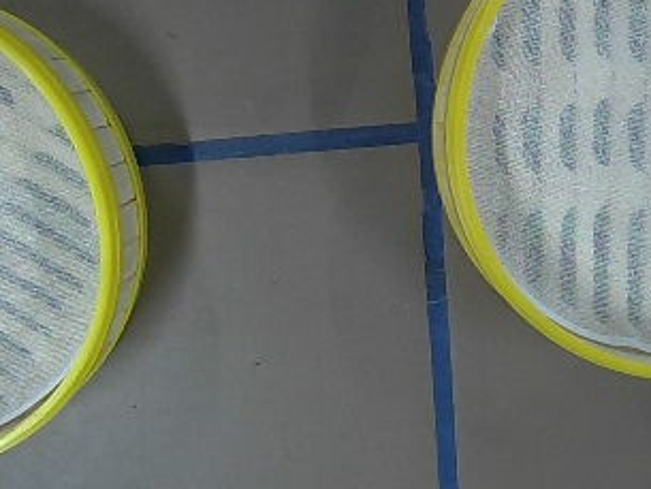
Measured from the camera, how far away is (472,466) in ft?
1.650

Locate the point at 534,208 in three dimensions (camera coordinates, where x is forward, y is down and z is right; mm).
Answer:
(460, -17, 97)

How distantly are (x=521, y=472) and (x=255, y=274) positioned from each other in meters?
0.170

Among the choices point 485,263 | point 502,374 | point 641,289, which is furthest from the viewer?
point 502,374

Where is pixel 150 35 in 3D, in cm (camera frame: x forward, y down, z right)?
(47.5, -9.8, -8.2)

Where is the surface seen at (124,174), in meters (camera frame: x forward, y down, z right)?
(0.456, -0.032, -0.091)

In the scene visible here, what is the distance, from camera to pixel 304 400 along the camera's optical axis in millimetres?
499

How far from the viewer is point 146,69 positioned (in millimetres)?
477

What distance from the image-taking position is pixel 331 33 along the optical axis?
0.474 meters

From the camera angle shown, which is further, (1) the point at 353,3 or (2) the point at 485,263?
(1) the point at 353,3

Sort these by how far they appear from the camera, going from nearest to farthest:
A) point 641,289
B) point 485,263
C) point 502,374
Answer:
1. point 485,263
2. point 641,289
3. point 502,374

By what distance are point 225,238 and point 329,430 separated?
0.111 m

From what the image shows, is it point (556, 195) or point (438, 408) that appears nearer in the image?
point (556, 195)

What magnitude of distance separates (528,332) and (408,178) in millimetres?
98

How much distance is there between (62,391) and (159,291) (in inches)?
3.19

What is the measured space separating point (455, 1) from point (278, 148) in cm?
10.8

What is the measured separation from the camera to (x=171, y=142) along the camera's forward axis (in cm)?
48.1

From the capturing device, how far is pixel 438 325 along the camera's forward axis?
0.493m

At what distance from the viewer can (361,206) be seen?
0.486 metres

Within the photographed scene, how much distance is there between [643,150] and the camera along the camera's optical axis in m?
0.457

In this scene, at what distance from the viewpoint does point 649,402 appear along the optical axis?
0.497m

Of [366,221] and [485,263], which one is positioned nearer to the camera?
[485,263]

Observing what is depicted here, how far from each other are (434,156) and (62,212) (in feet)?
0.579
